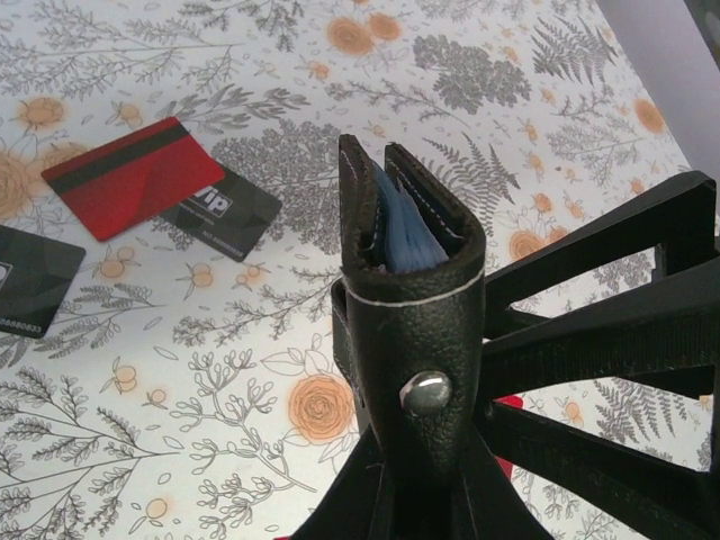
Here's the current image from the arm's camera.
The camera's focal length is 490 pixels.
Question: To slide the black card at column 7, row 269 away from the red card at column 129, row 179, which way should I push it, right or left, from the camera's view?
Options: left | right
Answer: left

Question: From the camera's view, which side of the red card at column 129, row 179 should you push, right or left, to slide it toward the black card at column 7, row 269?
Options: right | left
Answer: right

